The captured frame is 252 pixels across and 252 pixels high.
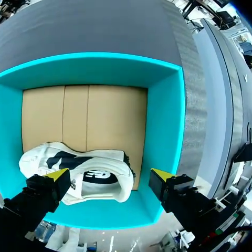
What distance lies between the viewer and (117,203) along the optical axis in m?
0.223

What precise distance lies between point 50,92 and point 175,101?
28.0cm

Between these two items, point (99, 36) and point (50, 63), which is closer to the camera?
point (50, 63)

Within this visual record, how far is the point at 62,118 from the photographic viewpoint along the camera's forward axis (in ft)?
0.780

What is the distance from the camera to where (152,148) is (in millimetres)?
237

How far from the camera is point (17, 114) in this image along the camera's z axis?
0.630 ft

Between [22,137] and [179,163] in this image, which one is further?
[179,163]

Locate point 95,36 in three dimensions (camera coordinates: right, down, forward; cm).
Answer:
(-7.9, -27.1, 24.1)

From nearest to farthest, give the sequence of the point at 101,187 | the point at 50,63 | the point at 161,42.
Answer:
the point at 50,63
the point at 101,187
the point at 161,42

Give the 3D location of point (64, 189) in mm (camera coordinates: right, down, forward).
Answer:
(-55, 60, 79)

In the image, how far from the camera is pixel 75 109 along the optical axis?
24.4 centimetres

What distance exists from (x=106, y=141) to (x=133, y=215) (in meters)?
0.187

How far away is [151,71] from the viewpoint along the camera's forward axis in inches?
6.37

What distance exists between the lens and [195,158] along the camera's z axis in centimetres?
33.8

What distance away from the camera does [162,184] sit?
0.082 metres

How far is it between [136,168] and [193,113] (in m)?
0.251

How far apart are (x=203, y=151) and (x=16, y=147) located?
2.040ft
